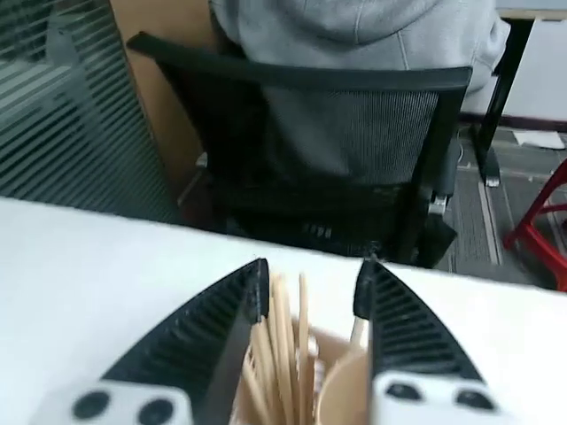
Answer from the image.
(1) Which is at less depth: the point at (311, 77) or the point at (316, 301)?
Solution: point at (316, 301)
(2) Which is at less depth: the point at (200, 393) or the point at (120, 280)?
Solution: point at (200, 393)
(3) Which is at less depth: the point at (531, 160) or the point at (330, 319)?
Solution: point at (330, 319)
(4) How far is the point at (488, 193) to the point at (316, 301) (m)? Just the number.
Solution: 1.471
(5) Estimate depth: the point at (488, 193). Give it in m. Just the number.
Solution: 1.651
(6) So how far is the point at (120, 280) from the point at (330, 319) (m)? Just the number.
Solution: 0.245
